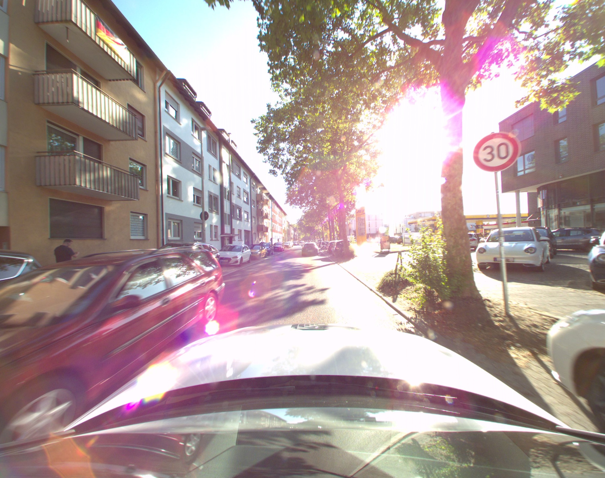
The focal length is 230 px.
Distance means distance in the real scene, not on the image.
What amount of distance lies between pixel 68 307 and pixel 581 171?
27558 mm

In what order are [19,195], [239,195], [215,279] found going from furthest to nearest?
[239,195], [19,195], [215,279]

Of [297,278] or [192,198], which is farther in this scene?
[192,198]

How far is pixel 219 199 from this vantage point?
23582 millimetres

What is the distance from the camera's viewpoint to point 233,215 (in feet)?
91.8

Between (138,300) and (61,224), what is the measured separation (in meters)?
9.47

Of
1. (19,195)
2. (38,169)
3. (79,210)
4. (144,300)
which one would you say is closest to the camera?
(144,300)

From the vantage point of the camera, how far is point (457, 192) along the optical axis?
441cm

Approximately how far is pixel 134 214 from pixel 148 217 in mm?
889

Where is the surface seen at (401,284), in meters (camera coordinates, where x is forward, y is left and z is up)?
(6.51, -2.73, -1.34)

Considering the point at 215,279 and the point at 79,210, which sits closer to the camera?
the point at 215,279

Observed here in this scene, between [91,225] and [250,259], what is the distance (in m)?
9.90

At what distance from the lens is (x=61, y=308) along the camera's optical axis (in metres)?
2.30

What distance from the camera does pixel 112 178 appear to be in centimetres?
921

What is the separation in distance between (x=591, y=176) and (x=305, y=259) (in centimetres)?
2226

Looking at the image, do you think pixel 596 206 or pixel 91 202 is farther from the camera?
pixel 596 206

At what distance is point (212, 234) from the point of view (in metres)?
21.6

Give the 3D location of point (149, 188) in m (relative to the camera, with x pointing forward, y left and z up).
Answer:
(13.18, 9.18, 2.82)

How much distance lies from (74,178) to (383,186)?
18.5m

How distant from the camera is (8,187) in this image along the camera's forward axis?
23.3 ft

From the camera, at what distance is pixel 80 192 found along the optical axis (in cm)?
895

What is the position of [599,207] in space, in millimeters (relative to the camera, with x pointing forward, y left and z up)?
(16656, -21574, 2221)

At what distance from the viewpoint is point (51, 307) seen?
228cm
